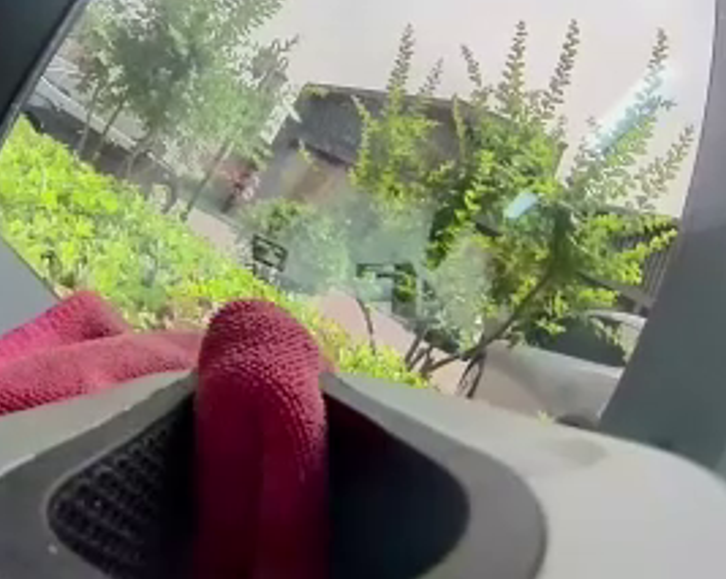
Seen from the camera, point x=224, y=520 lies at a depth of 8.6 cm.
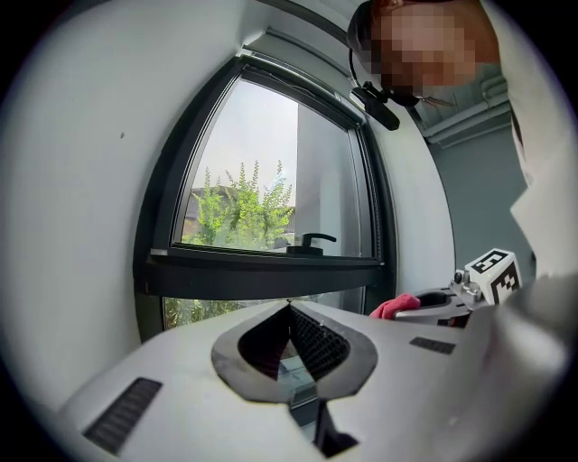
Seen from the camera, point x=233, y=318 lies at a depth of 7.7 cm.
